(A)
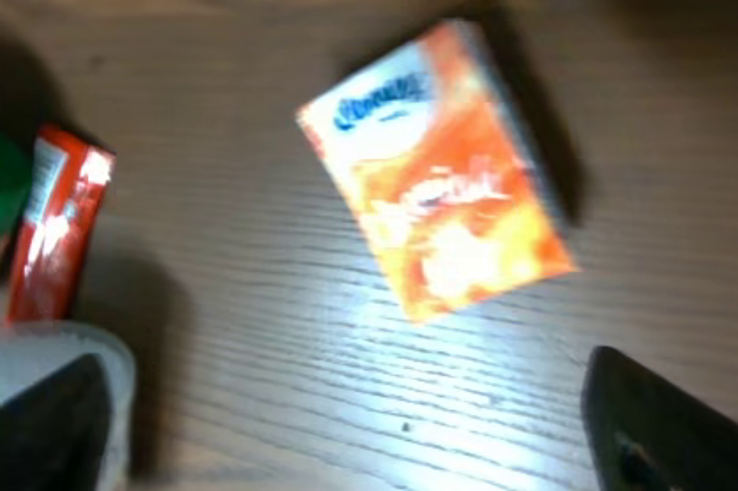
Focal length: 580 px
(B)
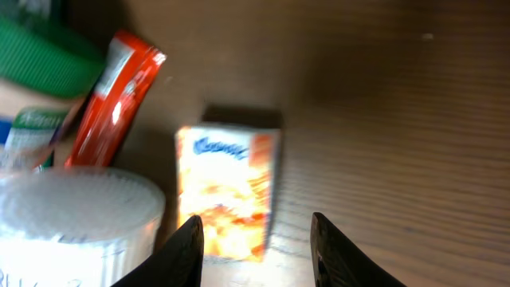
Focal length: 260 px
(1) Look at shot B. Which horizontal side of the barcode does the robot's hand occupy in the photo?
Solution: right
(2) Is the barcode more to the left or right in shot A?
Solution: left
